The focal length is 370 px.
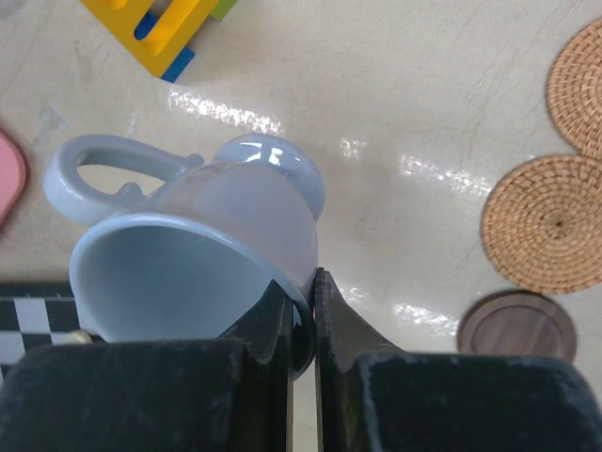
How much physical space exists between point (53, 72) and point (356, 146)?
11.12 inches

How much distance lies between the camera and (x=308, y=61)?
0.292 meters

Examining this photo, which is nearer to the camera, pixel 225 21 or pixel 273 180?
pixel 273 180

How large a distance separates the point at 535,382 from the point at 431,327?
0.305m

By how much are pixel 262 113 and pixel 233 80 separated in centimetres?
3.6

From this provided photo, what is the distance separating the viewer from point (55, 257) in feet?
1.214

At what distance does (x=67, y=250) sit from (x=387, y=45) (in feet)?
1.153

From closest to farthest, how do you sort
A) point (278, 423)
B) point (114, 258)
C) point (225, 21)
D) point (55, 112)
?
1. point (278, 423)
2. point (114, 258)
3. point (225, 21)
4. point (55, 112)

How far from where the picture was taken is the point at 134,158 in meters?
0.142

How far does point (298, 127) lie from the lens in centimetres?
30.3

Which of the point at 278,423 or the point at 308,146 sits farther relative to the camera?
the point at 308,146

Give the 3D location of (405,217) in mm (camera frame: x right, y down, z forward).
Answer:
(79, -12, 302)

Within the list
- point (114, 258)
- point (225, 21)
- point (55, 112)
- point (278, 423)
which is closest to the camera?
point (278, 423)

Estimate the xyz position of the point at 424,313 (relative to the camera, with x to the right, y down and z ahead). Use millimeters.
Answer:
(99, 69, 315)

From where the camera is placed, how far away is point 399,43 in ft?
0.912

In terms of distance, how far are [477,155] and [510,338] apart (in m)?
0.151

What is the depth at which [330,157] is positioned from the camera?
0.303 metres

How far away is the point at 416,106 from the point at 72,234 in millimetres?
339

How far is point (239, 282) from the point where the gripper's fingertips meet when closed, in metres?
0.038

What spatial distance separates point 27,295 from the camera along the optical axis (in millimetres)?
360

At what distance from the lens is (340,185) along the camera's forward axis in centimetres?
30.6

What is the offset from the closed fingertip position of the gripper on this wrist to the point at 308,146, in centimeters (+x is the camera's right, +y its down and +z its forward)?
(0.2, -8.8, 15.5)

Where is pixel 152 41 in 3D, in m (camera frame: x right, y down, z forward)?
(-0.113, -0.138, 0.266)

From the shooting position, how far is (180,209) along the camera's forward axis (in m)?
0.109

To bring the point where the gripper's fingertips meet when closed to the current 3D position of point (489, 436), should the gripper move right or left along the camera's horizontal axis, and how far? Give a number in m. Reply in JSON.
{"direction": "right", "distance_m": 0.016}

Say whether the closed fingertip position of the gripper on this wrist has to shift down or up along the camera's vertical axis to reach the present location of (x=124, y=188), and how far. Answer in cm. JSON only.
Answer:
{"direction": "up", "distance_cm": 3.3}

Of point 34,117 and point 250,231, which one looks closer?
point 250,231
